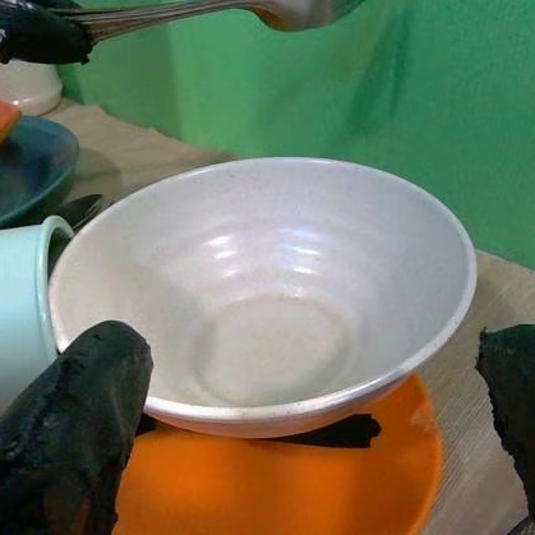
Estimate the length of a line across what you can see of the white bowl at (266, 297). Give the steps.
True size: about 13.8 cm
Edge pixels: (50, 297), (473, 297)
Size in pixels = 473 - 50 = 423 px
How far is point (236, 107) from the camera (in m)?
0.377
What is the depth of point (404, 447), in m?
0.187
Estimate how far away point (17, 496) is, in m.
0.058
